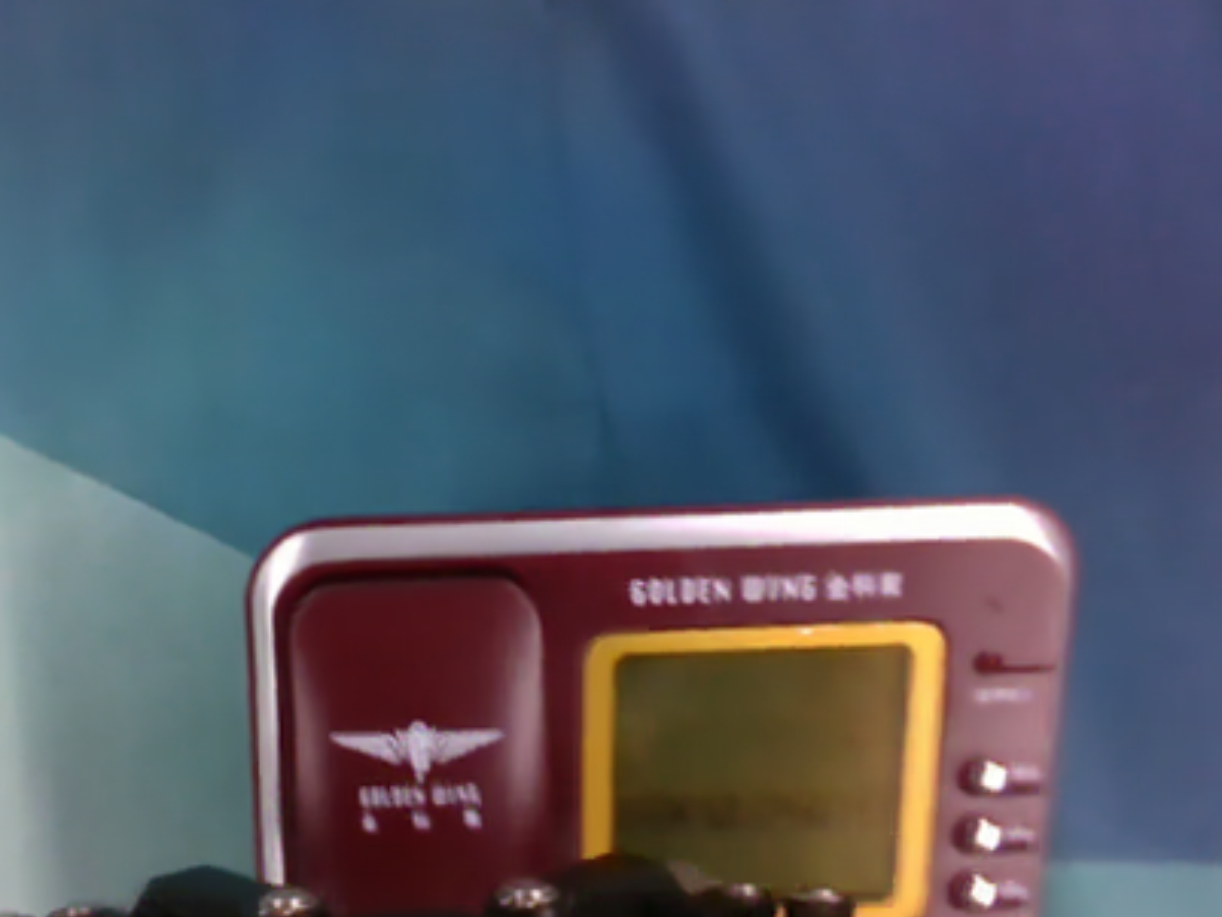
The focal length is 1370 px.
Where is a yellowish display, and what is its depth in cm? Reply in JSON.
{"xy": [760, 766], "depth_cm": 28.5}
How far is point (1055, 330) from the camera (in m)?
0.351
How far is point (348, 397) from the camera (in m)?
0.340
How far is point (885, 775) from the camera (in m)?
0.286
